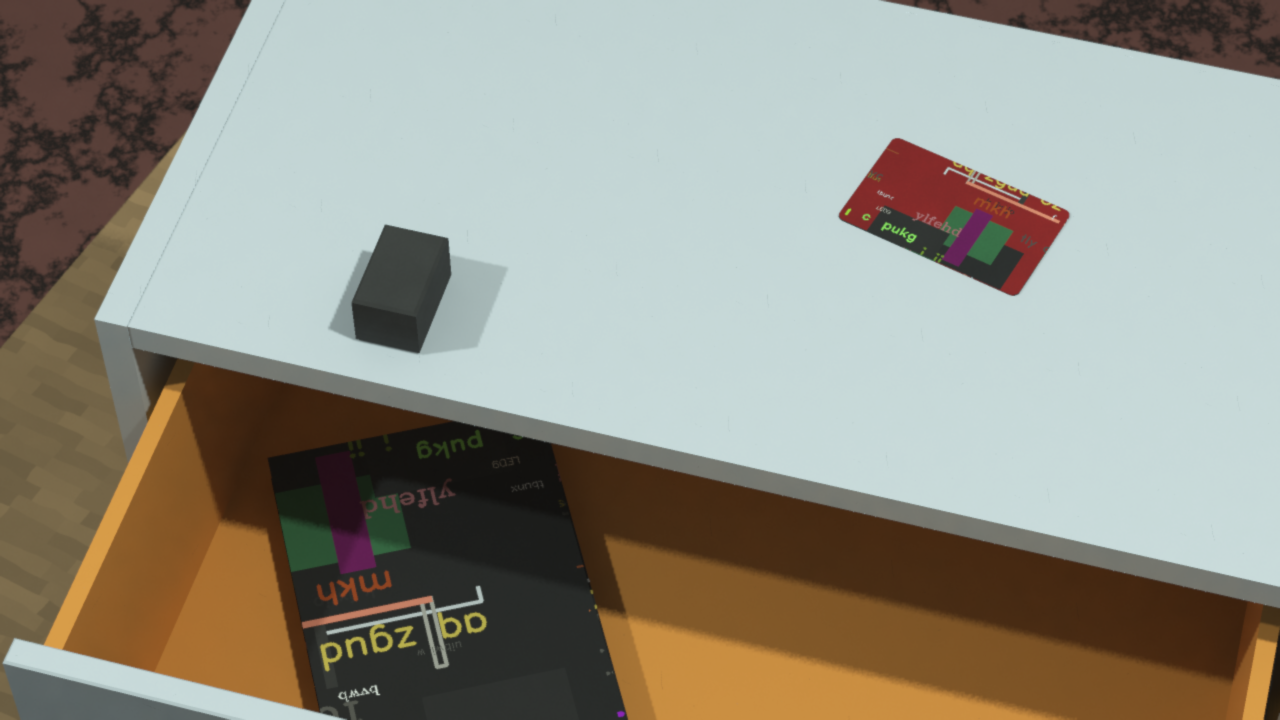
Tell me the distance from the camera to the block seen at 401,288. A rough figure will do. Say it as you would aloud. one hundred twenty-four centimetres
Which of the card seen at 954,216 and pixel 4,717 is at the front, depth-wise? the card seen at 954,216
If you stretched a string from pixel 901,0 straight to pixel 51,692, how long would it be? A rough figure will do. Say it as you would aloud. one hundred ninety-eight centimetres
